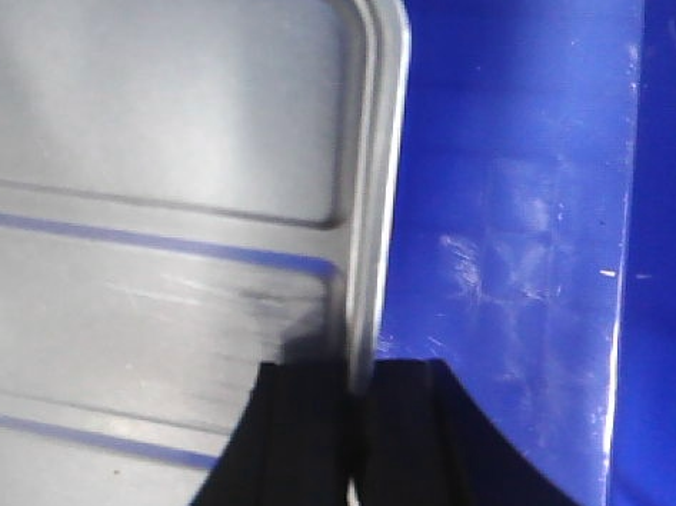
Question: camera distance: the spot at pixel (542, 290) less than the spot at pixel (329, 482)?
Answer: No.

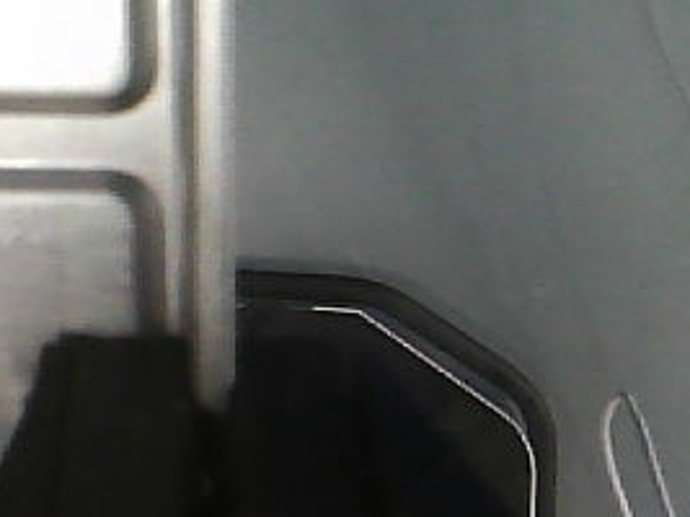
Question: camera distance: the spot at pixel (407, 347) less than the spot at pixel (593, 84)?
Answer: No.

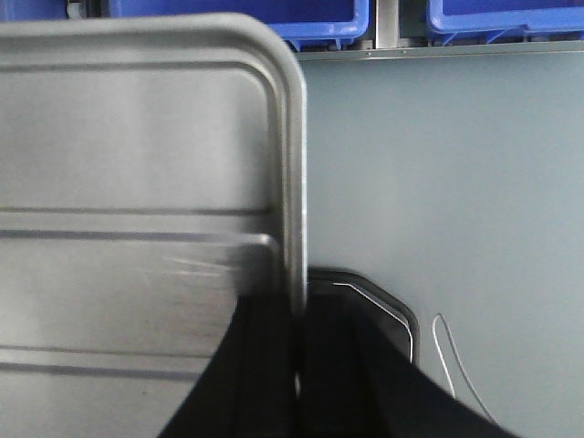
Question: camera distance: the spot at pixel (173, 75) less than the spot at pixel (48, 276)?
Answer: Yes.

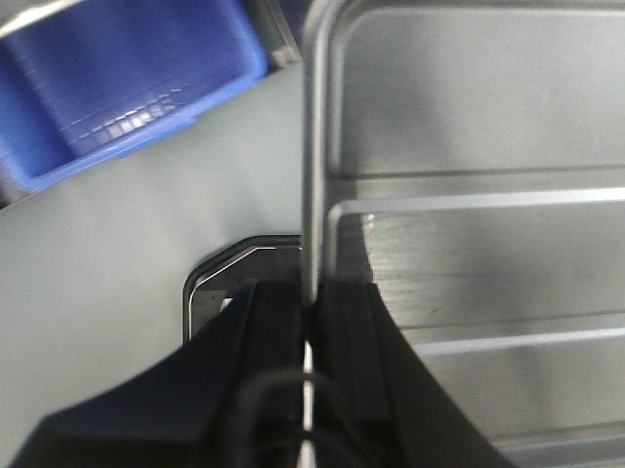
Question: camera distance: the spot at pixel (571, 341) less than the spot at pixel (342, 276)?
Answer: No.

